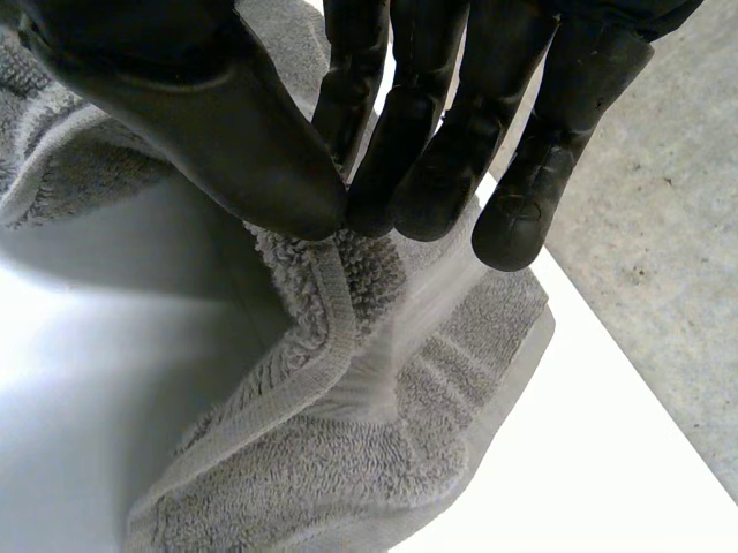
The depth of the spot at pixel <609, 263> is 600 mm.
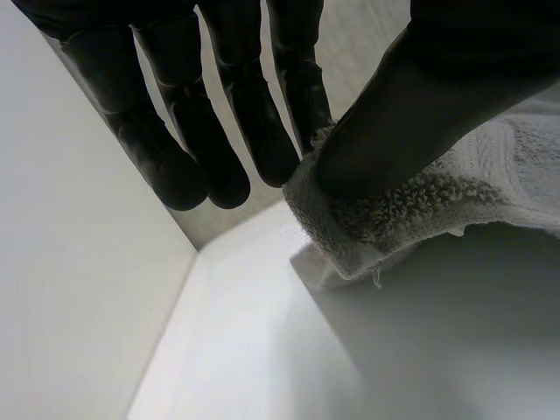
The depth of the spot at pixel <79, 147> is 541 mm.
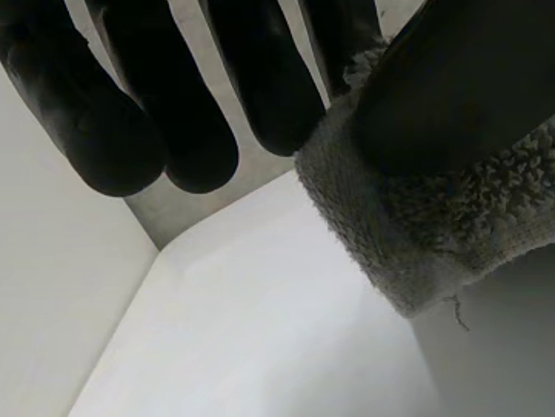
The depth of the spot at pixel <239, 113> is 669 mm.
